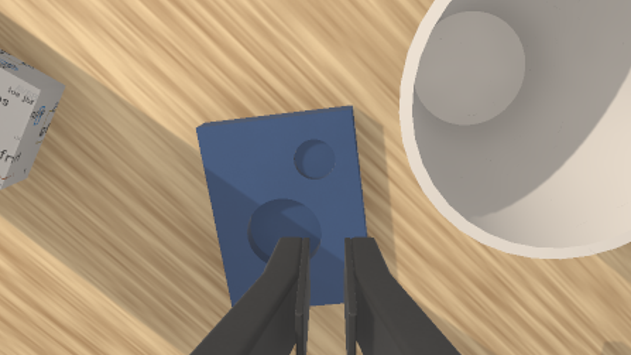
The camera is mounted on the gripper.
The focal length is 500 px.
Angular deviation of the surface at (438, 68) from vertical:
90°
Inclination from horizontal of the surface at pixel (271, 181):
0°
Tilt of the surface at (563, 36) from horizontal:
84°
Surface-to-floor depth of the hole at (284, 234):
0.8 cm
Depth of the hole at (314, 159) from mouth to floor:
0.4 cm
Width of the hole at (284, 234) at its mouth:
3.5 cm
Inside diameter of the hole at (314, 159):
1.8 cm
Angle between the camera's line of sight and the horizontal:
73°
